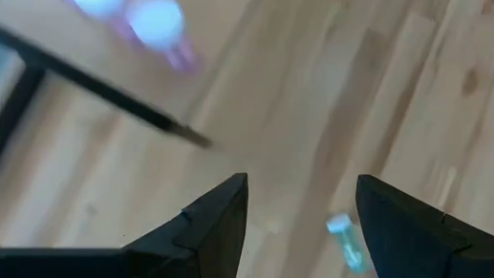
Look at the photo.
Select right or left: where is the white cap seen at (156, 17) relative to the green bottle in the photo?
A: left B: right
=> A: left
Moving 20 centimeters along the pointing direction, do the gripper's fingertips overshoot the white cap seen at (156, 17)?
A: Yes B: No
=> A: Yes
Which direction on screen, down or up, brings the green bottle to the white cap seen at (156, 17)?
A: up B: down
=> A: up
